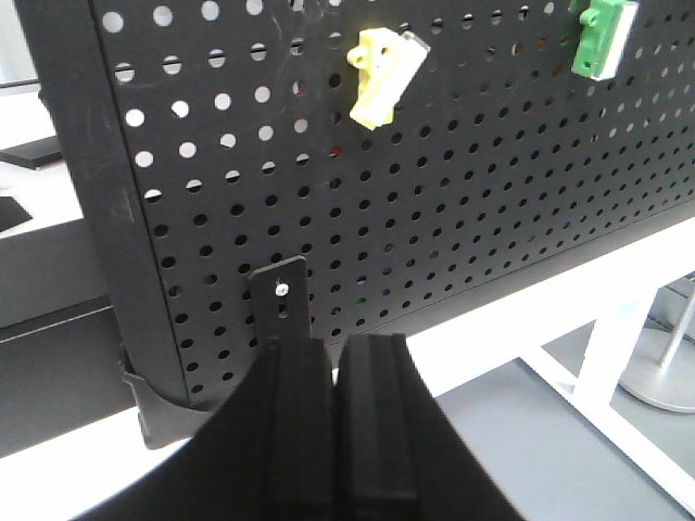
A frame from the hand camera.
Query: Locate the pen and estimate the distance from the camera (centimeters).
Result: I don't see the pen anywhere in the frame.
Query: Which of point x=167, y=295 and the black pegboard at x=489, y=197 is the camera farther from? Tell me briefly.
Result: The more distant is the black pegboard at x=489, y=197.
Query: From this vantage point, how far off is point x=457, y=361, in centimeters? Tell me briefly.
Result: It's 33.6 cm away.
